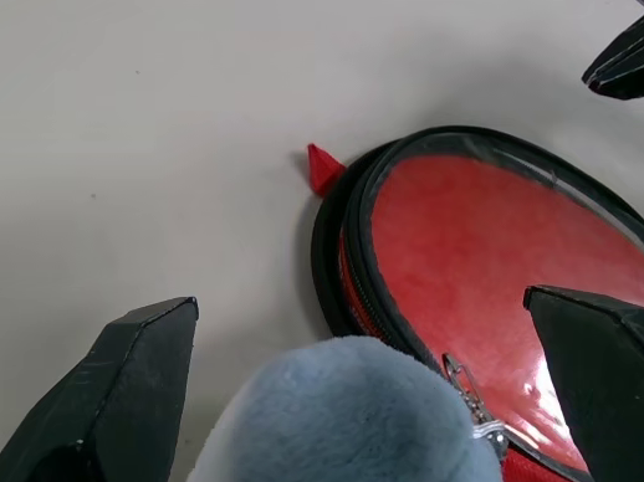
[request] Quick one: the grey-blue pom-pom at 345,437 or point 103,353, which is farther out from the camera?
[reply] The grey-blue pom-pom at 345,437.
[request] In the actual world, point 103,353 is how far from the grey-blue pom-pom at 345,437?
[reply] About 4.7 cm, straight-line.
[request] Give me the depth of point 621,180.
[reply] I'd estimate 30.7 cm.
[request] Point 625,336 further away than point 591,256?
[reply] No.
[request] Depth of point 576,316 from the viewer?
[reply] About 8.8 cm from the camera.
[request] Is point 459,462 more distant from the camera than 7 cm?
[reply] Yes.
[request] Checking: how far is point 382,436 from my camera right now?
[reply] 9.3 cm or so.
